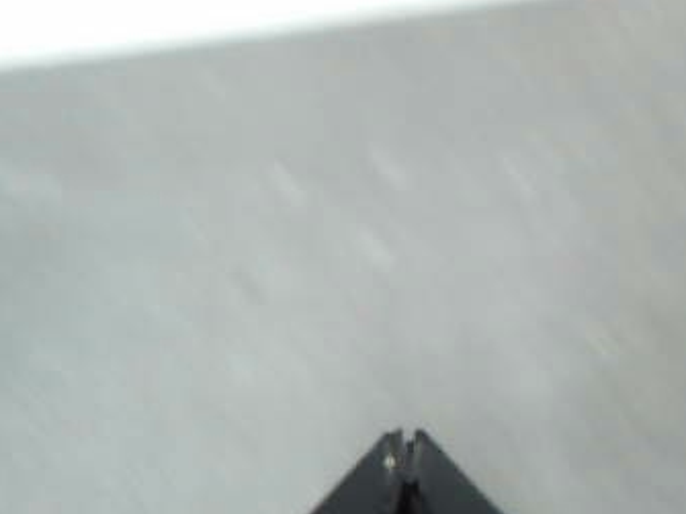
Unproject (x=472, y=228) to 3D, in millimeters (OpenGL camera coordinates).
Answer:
(76, 17, -540)

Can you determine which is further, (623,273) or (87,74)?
(87,74)

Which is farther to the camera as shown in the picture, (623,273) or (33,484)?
(623,273)

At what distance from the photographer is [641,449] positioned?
423 millimetres

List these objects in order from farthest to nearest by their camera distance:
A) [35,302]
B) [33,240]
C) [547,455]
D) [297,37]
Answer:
[297,37]
[33,240]
[35,302]
[547,455]

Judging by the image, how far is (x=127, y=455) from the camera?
1.520ft

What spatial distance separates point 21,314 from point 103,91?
20.8 centimetres

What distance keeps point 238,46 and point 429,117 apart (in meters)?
0.171

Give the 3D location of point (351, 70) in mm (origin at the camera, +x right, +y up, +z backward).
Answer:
(6, 132, -663)

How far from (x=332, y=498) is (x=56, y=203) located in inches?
21.03

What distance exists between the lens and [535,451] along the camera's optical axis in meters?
0.431

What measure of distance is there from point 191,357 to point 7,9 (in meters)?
0.334

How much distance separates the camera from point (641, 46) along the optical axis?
63.6 cm

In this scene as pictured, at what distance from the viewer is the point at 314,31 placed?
2.297 feet

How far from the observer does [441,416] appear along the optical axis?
45.3 cm

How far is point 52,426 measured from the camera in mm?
483

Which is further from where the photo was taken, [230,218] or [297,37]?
[297,37]

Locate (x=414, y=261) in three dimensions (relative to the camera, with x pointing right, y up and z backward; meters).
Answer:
(0.041, -0.002, -0.528)

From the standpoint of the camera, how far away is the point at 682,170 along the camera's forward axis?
1.796 feet

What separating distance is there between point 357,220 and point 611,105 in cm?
18.7

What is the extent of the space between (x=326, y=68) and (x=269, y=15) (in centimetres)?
7.9

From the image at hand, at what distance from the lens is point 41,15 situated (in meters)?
0.691

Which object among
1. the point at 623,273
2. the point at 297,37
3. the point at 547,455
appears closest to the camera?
the point at 547,455
